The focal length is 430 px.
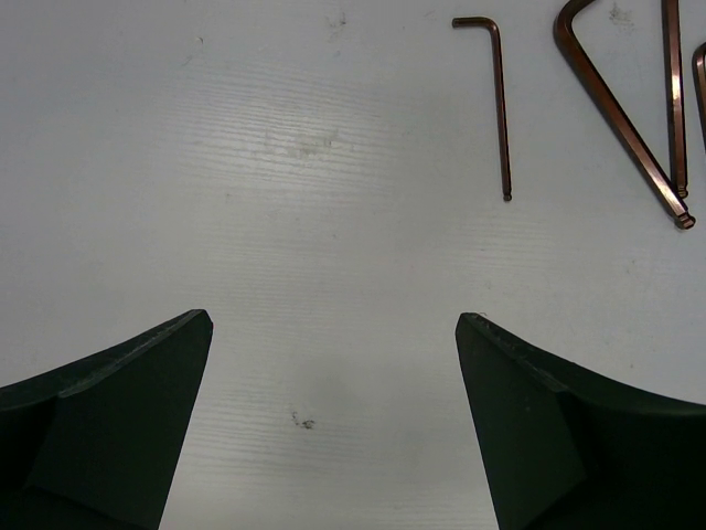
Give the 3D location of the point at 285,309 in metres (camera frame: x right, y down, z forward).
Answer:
(-0.043, 0.025, 0.291)

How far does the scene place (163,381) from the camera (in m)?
0.113

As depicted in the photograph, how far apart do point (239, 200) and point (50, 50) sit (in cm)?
15.9

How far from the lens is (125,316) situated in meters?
0.287

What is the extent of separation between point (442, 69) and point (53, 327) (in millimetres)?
315

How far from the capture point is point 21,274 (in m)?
0.284

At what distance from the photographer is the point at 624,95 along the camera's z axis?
297 mm

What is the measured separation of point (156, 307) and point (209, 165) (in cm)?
10.2

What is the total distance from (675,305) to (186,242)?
343mm

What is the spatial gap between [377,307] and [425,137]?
12.0 centimetres

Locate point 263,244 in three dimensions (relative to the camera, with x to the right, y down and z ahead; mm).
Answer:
(-58, -18, 290)

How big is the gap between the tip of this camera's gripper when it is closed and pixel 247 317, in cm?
15.5

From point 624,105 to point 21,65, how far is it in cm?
40.9

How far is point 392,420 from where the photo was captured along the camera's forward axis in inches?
11.66

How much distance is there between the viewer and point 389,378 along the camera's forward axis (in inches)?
11.63

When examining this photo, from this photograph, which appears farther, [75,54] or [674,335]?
[674,335]

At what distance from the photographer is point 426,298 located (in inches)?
11.62

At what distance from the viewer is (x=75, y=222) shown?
285 millimetres

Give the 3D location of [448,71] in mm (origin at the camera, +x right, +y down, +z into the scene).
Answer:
(68, -137, 292)

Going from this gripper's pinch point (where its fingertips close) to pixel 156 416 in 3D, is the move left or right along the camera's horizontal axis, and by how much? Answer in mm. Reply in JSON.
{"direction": "left", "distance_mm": 44}

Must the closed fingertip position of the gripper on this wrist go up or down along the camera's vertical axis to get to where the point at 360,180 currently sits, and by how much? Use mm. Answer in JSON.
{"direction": "up", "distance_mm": 79}

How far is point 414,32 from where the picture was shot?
0.954 feet

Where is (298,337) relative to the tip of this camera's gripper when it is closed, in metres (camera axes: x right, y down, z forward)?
(-0.029, 0.027, 0.143)
